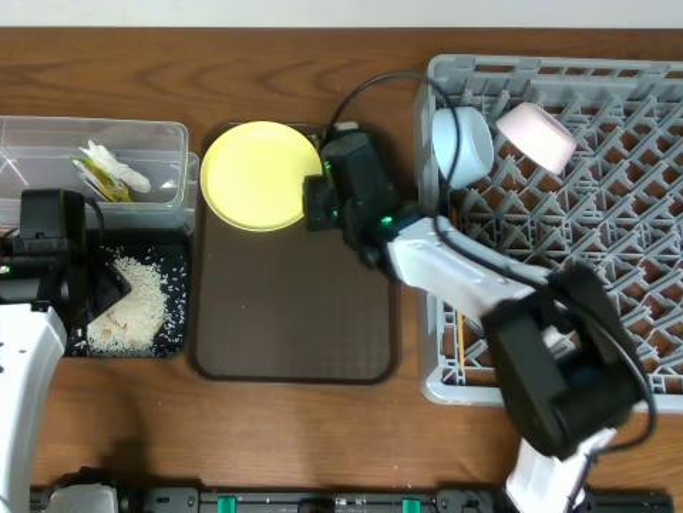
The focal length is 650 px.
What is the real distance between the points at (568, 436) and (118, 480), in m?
0.454
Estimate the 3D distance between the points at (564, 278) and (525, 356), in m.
0.069
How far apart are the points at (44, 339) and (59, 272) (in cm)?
6.2
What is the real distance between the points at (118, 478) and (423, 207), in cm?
43.3
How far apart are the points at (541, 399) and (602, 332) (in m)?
0.070
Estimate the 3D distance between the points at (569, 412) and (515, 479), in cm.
21.1
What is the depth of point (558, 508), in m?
0.624
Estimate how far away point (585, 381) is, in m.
0.484
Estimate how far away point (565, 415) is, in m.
0.476
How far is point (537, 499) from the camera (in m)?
0.627
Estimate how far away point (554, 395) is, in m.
0.475
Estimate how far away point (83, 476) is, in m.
0.710
